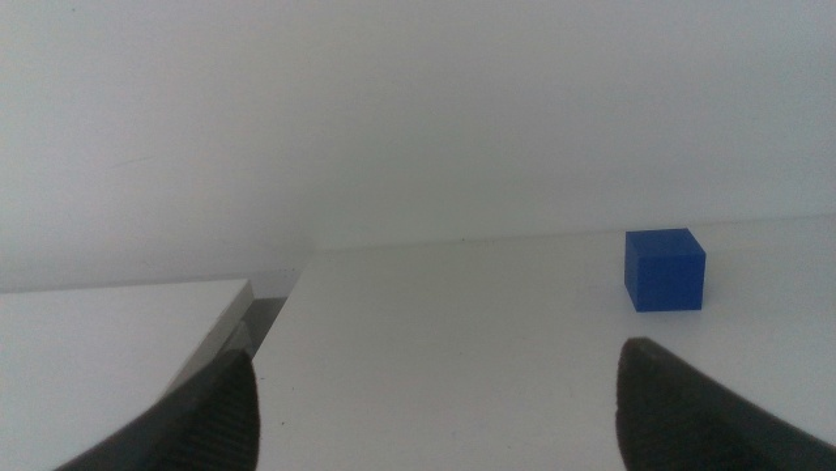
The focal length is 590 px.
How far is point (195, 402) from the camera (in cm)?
9.2
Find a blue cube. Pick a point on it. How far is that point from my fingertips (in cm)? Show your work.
Where the fingertips would meet: at (442, 380), depth ≈ 11.9 cm
Blue cube: at (662, 253), depth ≈ 46.8 cm
Forward = object depth − fingertip depth = 46.8 − 11.9 = 34.9 cm
Right of the fingertips ≈ 18.5 cm
Down from the fingertips ≈ -1.7 cm
Distance = √(forward² + right² + down²) = √(34.9² + 18.5² + (-1.7)²) = 39.5 cm
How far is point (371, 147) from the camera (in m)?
0.61
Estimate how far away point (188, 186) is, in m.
0.65
